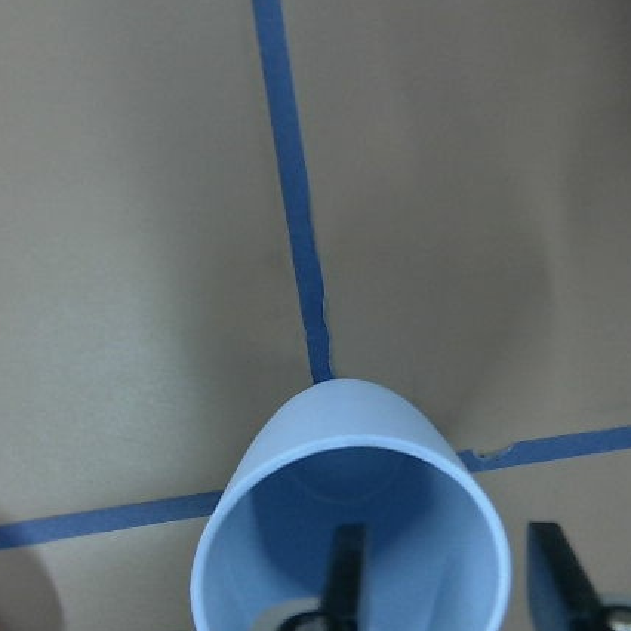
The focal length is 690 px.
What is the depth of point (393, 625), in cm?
20.3
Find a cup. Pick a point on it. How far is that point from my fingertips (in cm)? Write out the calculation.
Where the fingertips would meet: at (446, 564), depth ≈ 16.0 cm
Cup: at (434, 608), depth ≈ 20.0 cm
Ahead = object depth - fingertip depth = 20.0 - 16.0 = 4.0 cm
Right of the fingertips ≈ 0.0 cm
Down from the fingertips ≈ 2.7 cm
Total distance = √(ahead² + right² + down²) = √(4.0² + 0.0² + 2.7²) = 4.8 cm
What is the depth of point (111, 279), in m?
0.251
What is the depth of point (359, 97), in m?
0.244
